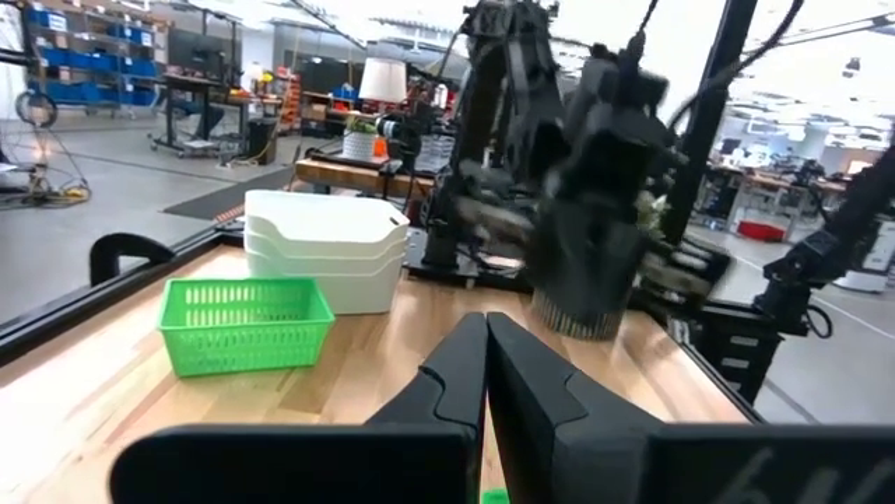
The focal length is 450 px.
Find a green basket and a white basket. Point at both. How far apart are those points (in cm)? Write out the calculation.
Green basket: at (228, 333), depth ≈ 42.4 cm
White basket: at (322, 226), depth ≈ 61.2 cm
Offset in the image plane ≈ 11.9 cm
Depth offset = 61.2 − 42.4 = 18.8 cm
Total distance = √(offset in the image plane² + depth offset²) = √(11.9² + 18.8²) = 22.2 cm
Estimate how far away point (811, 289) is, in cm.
76.2
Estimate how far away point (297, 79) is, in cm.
467.5
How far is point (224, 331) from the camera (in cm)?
42.2
